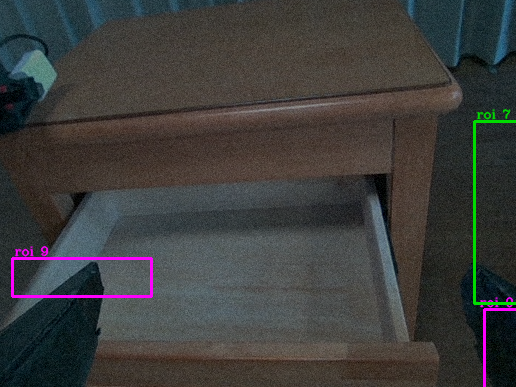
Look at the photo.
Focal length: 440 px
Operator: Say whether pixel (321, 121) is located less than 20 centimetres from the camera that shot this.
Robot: nope
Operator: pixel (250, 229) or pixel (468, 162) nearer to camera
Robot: pixel (250, 229)
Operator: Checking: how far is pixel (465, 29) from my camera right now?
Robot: about 134.6 centimetres
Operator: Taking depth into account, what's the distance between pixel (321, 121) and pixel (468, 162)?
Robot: about 78.7 centimetres
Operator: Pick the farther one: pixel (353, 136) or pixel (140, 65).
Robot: pixel (140, 65)
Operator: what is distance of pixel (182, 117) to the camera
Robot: about 40.5 centimetres
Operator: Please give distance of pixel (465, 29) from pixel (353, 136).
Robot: about 117.9 centimetres
